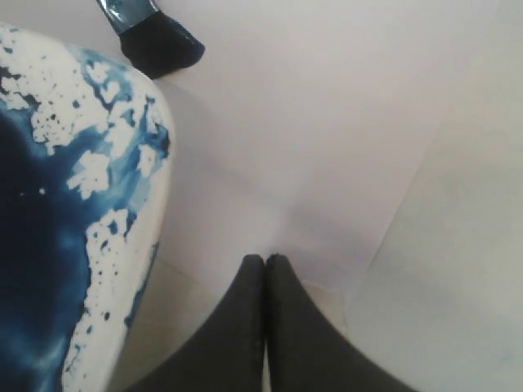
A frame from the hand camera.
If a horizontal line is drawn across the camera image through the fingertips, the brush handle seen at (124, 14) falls above it.
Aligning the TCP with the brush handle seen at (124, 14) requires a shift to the left.
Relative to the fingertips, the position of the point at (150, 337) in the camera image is lower.
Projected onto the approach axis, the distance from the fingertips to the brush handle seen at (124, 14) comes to 8 cm.
